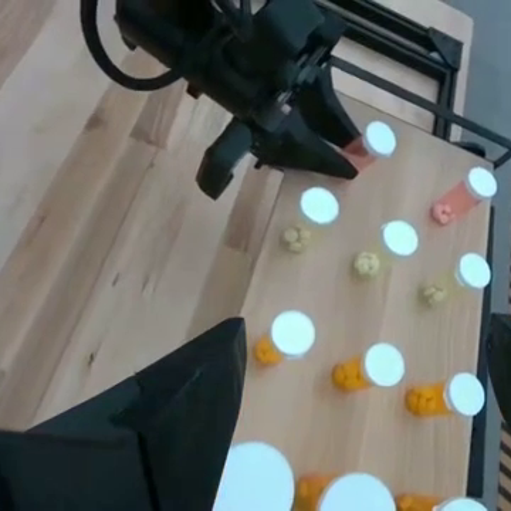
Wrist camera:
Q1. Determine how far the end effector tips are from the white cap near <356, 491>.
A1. 0.171 metres

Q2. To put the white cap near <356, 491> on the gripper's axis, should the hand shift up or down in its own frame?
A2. down

